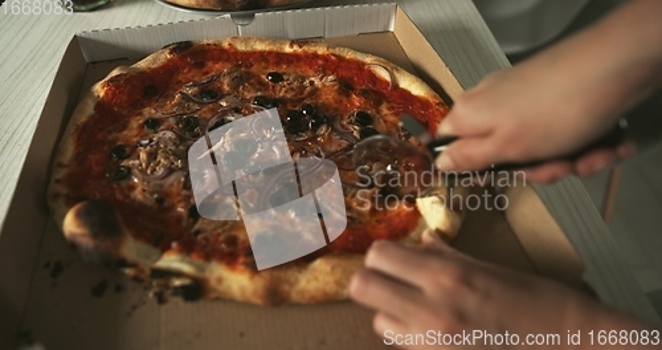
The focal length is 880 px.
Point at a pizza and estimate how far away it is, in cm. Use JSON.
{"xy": [219, 93], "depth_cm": 71.9}
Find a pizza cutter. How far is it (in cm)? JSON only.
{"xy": [424, 161], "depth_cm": 60.8}
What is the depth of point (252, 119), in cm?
69.4
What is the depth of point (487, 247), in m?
0.613
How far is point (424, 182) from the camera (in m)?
0.626
